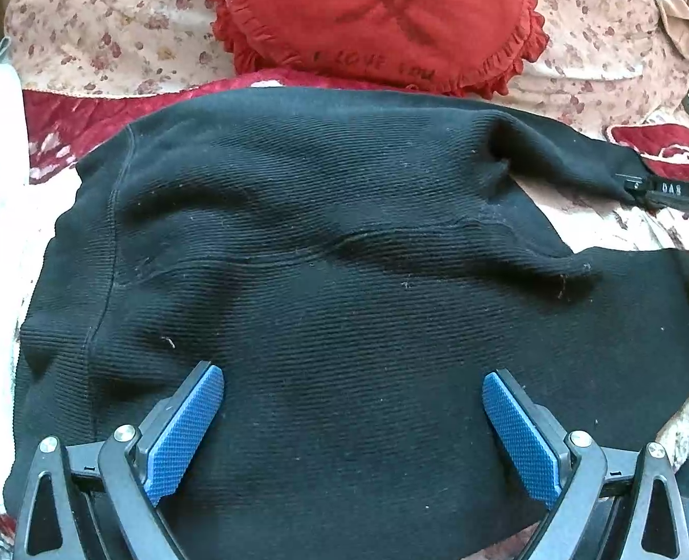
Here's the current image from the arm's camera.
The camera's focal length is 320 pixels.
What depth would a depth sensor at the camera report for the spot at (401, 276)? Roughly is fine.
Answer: roughly 12 cm
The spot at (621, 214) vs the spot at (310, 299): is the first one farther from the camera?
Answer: yes
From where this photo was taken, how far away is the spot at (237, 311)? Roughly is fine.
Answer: roughly 11 cm
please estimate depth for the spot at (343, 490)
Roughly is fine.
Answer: roughly 8 cm
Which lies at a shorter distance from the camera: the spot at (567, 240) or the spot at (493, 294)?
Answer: the spot at (493, 294)
